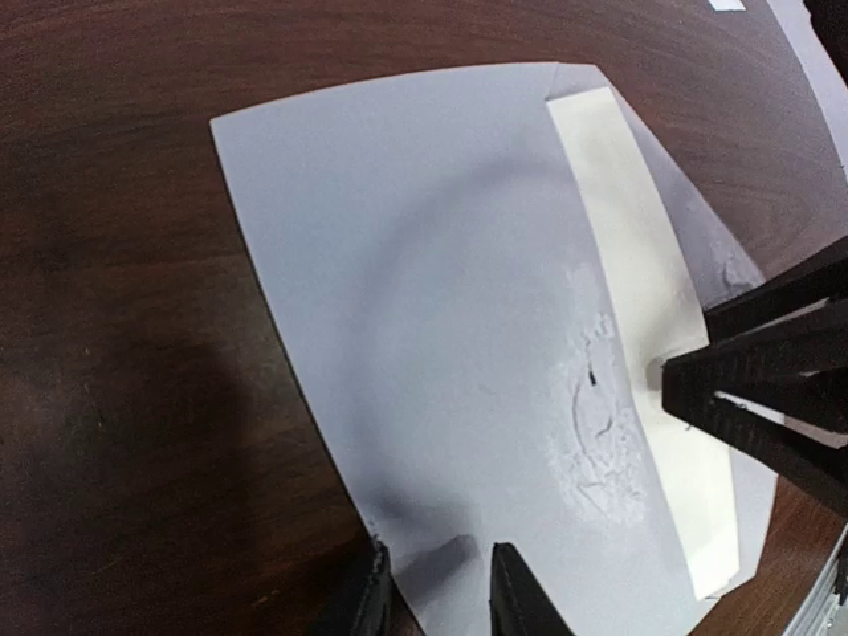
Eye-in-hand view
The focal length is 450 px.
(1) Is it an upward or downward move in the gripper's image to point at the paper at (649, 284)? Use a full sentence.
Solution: For the jaws to point directly at the paper at (649, 284), the camera frame direction is up.
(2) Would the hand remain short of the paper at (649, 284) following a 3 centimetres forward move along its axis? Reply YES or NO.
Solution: YES.
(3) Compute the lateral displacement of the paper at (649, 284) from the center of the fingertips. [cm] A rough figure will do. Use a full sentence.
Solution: Relative to the jaws, the side-to-side position of the paper at (649, 284) is 7 centimetres to the right.
